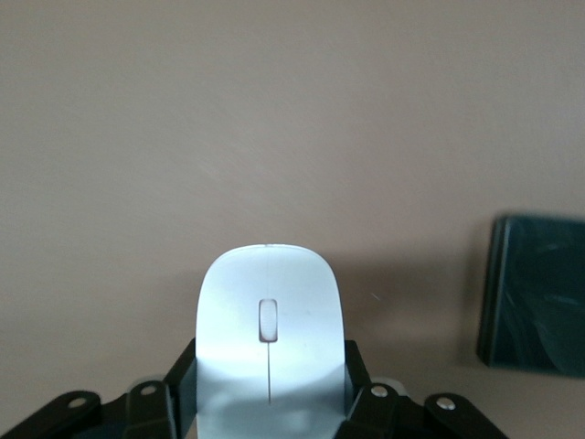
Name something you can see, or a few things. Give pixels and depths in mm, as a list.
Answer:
- white mouse (267,337): 133 mm

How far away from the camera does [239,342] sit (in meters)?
0.13

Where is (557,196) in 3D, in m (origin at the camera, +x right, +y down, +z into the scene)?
(0.149, -0.016, 0.199)

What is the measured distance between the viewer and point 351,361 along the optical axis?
0.13 meters

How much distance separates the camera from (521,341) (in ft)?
0.64

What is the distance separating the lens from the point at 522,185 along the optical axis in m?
0.20

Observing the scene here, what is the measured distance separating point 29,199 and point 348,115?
19.7cm

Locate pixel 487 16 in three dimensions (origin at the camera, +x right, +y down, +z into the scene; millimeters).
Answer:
(109, -117, 199)

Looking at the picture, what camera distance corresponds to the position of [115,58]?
20.7 centimetres

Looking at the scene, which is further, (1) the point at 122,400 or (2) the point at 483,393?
(2) the point at 483,393

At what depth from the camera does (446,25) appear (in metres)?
0.20

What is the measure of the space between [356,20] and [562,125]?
0.13m

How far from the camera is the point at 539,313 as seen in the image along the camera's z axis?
0.19 m

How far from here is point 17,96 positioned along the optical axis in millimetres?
210

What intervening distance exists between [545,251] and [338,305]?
0.13 metres

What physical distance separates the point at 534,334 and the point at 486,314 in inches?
1.03

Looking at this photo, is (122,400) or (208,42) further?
(208,42)

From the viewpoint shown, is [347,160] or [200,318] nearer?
[200,318]
